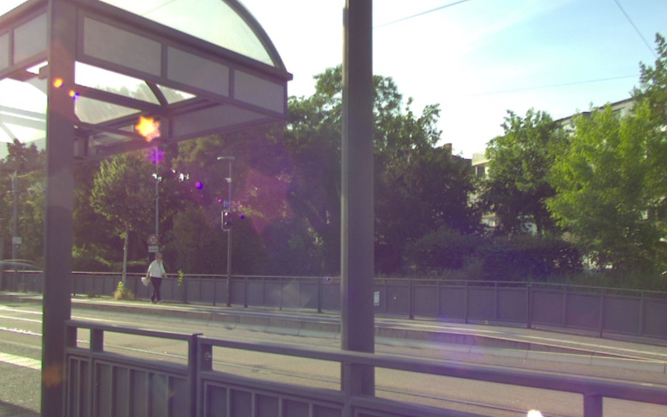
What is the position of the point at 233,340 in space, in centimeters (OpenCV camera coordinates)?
(-214, 272, 1277)

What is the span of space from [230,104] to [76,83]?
1728 millimetres

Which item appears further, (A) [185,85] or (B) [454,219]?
(B) [454,219]

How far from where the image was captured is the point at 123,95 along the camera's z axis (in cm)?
494

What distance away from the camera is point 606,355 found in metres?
9.85

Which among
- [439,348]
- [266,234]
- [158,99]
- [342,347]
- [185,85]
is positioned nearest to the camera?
[185,85]

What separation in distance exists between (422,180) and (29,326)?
2286 cm

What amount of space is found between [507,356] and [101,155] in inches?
300

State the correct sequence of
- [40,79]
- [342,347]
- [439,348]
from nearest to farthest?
[40,79] → [439,348] → [342,347]

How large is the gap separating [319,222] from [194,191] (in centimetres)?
1366

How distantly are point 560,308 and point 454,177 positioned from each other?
2239 centimetres

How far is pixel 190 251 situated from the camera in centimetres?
3083

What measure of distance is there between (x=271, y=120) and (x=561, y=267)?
22.2 meters

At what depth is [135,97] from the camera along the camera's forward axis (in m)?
4.99

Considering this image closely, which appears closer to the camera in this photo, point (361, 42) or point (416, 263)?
point (361, 42)

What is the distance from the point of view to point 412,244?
28.5 meters

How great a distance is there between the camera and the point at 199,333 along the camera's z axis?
558 inches

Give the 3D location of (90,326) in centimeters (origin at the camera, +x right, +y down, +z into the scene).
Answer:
(-629, 297, 1531)

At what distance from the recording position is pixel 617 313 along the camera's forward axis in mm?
12453

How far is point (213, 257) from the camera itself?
31.3 meters

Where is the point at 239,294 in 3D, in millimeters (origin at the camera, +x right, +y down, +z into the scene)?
(-2925, 2577, 18640)

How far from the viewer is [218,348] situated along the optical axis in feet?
37.6

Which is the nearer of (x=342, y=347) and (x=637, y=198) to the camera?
(x=342, y=347)
